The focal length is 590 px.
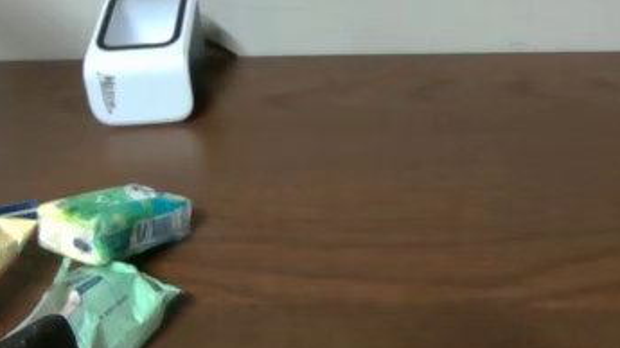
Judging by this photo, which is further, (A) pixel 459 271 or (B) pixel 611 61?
(B) pixel 611 61

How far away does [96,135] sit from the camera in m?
0.51

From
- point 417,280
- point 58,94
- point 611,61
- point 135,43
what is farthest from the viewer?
point 58,94

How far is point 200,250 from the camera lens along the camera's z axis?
0.37 meters

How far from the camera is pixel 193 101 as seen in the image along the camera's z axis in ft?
1.64

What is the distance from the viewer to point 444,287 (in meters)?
0.33

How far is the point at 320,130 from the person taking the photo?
48.0 cm

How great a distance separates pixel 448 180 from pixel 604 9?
0.891 ft

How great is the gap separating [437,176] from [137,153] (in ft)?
0.78

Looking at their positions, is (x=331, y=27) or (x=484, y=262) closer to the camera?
(x=484, y=262)

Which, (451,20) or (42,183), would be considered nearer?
(42,183)

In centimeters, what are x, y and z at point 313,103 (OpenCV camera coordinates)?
(0.4, -6.4, 52.0)

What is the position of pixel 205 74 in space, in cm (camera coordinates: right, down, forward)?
(-10.3, -10.0, 59.1)

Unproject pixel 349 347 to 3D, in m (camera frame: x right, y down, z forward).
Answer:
(0.021, 0.088, 0.300)

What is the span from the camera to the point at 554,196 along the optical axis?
38.0 centimetres

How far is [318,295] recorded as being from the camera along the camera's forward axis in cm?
33.1

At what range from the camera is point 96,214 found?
33.2cm

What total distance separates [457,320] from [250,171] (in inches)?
7.81

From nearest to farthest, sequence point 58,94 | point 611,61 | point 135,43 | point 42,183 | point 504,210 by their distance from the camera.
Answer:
point 504,210 < point 42,183 < point 135,43 < point 611,61 < point 58,94

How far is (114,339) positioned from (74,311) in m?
0.02

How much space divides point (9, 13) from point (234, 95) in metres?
0.28

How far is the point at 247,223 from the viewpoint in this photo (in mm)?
391
